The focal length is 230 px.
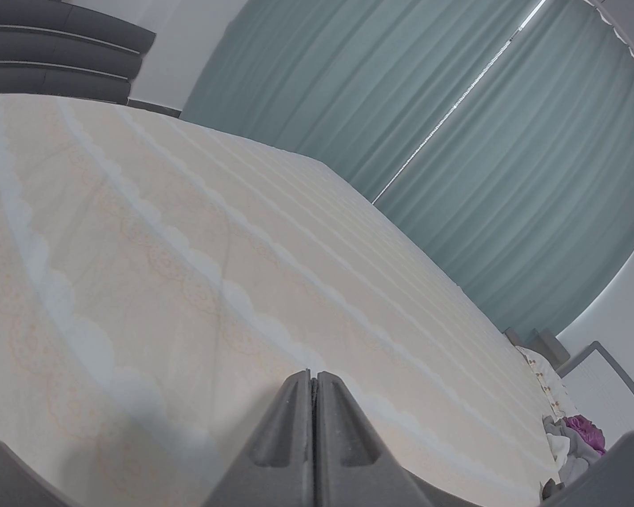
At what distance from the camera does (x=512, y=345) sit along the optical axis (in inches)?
41.58

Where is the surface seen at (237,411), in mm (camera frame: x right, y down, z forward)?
(-33, 67, 82)

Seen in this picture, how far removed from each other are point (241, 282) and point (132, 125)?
245 mm

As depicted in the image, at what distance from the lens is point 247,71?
133.3 cm

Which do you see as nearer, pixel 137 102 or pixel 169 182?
pixel 169 182

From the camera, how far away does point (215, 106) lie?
4.857ft

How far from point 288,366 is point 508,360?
0.88 metres

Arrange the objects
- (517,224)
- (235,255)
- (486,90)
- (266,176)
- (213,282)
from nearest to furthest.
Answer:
(213,282), (235,255), (266,176), (486,90), (517,224)

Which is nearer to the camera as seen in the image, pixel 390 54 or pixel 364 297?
pixel 364 297

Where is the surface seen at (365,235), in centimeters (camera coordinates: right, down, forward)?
(10.0, -3.6, 46.8)

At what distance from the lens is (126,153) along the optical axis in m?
0.16

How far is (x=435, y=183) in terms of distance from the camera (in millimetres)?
1208

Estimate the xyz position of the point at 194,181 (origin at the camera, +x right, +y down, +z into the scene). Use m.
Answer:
(-0.119, -0.071, 0.205)

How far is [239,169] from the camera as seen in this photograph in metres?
0.31

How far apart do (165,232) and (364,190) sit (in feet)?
4.27

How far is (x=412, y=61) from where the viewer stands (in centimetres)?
104.2

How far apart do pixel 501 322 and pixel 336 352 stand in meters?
1.77

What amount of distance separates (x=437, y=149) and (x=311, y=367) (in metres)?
1.40

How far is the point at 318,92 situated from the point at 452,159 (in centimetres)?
88.6

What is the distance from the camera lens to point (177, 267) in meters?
0.12

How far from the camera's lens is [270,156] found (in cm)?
50.5

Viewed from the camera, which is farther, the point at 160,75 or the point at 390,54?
the point at 160,75

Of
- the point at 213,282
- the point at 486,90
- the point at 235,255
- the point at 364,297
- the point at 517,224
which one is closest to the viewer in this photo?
the point at 213,282
